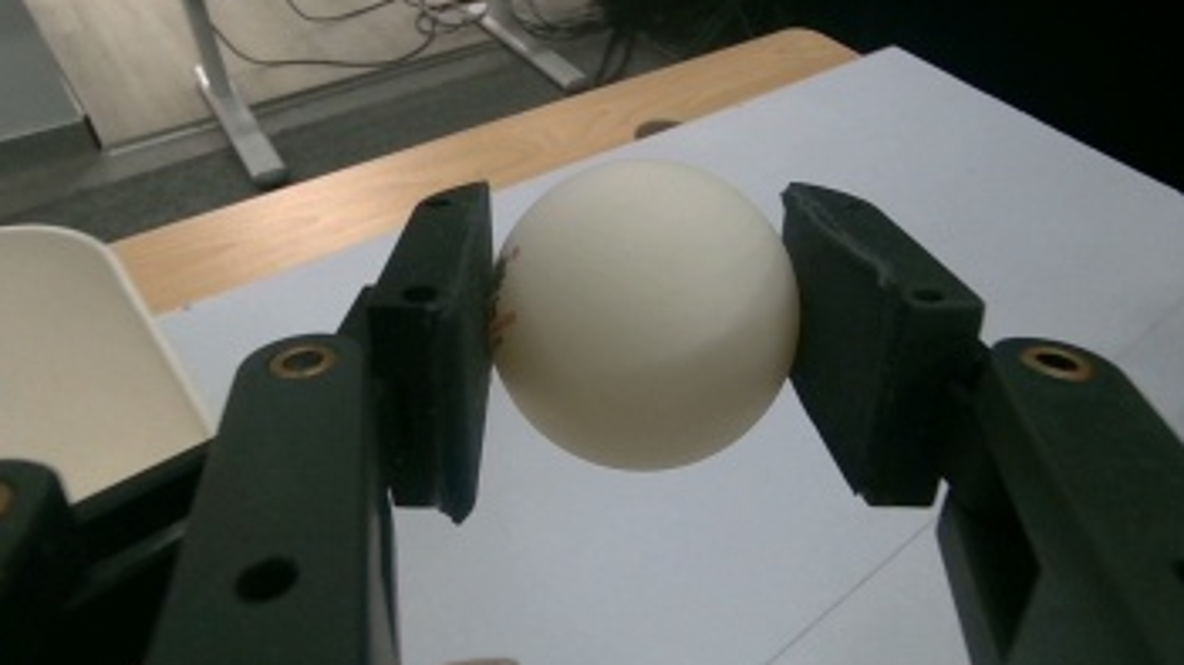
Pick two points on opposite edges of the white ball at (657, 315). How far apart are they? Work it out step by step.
Real span ≈ 4.3 cm
Edges: (497, 315), (797, 315)
Apparent span = 797 - 497 = 300 px
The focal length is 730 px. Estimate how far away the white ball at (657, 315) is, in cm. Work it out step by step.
Distance = focal length * real span / apparent span = 730 * 4.3 / 300 = 10.5 cm
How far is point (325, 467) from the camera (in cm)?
6.2
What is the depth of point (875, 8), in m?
1.46
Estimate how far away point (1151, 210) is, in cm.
50.6
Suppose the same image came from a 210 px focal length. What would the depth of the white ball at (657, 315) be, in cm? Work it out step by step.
Distance = focal length * real span / apparent span = 210 * 4.3 / 300 = 3.0 cm
